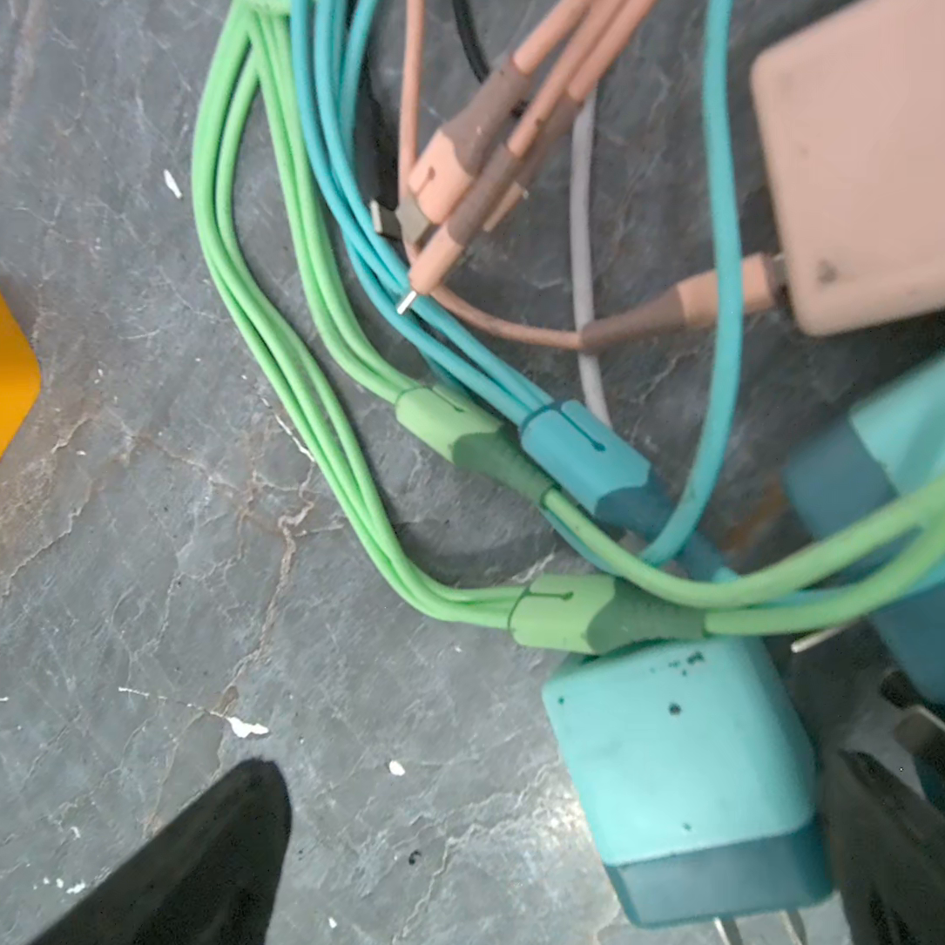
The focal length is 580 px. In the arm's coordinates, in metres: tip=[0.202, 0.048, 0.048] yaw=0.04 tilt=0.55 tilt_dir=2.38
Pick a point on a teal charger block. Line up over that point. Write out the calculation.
Teal charger block: at (679, 732)
Spot straight below the gripper: (569, 747)
Error right in the picture: about 0.019 m
Error up in the picture: about 0.006 m
Picture right, in the arm's axes = (cos(yaw), sin(yaw)) = (cos(0.04), sin(0.04)) = (0.999, 0.040)
Picture up, in the arm's axes = (-sin(yaw), cos(yaw)) = (-0.040, 0.999)
Move = error right * picture right + error up * picture up = 0.019 * (0.999, 0.040) + 0.006 * (-0.040, 0.999) = (0.019, 0.007) m
Goal = tip + move = (0.202, 0.048) + (0.019, 0.007) = (0.221, 0.055) m
Length of the move = sqrt(0.019^2 + 0.007^2) = 0.02025 m
Lined up to begin with (within 0.02 m)? 0.02025 >= 0.02, so no
